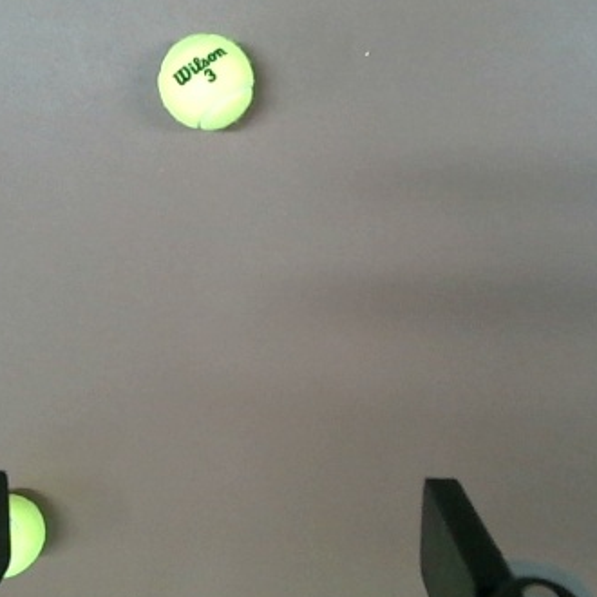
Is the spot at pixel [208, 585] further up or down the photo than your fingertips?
down
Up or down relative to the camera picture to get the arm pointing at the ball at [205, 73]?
up
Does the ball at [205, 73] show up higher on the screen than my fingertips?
yes
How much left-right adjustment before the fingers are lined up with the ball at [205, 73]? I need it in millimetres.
left by 29
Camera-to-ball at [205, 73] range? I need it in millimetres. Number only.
484
